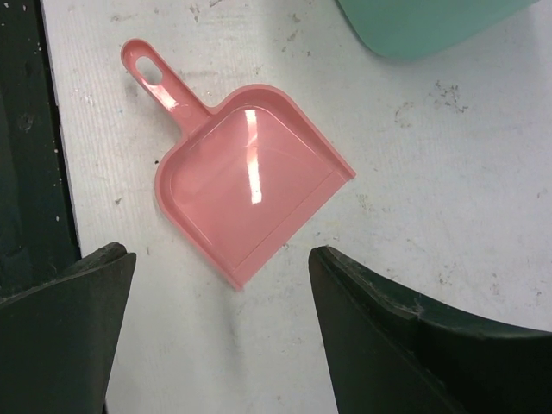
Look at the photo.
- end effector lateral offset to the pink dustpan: 26 millimeters right
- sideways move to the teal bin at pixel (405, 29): 138 millimeters right
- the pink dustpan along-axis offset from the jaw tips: 153 millimeters
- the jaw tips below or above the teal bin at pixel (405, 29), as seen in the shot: below
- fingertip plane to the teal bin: 199 millimeters
